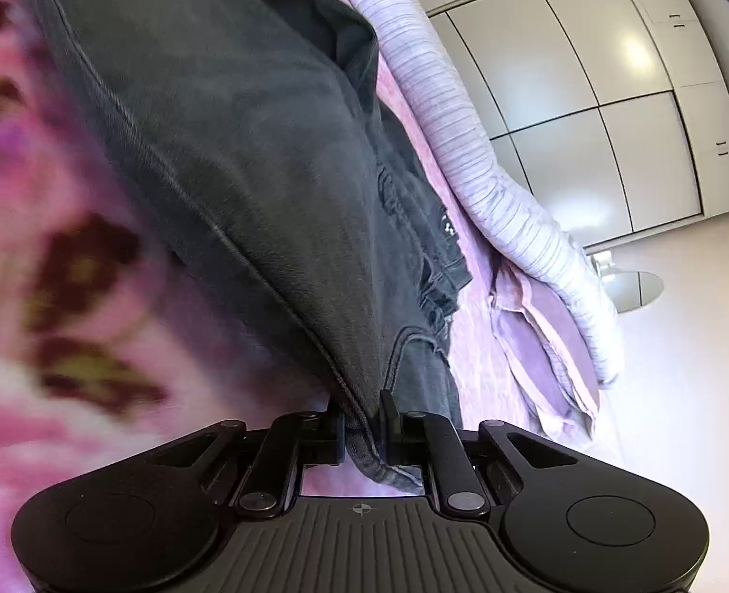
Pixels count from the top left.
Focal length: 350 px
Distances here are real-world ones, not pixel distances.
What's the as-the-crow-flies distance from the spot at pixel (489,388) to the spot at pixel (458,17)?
approximately 189.9 centimeters
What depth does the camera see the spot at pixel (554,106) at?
approximately 147.7 centimeters
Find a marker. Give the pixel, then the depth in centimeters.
no marker in this image
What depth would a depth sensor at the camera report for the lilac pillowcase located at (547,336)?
approximately 65.3 centimeters
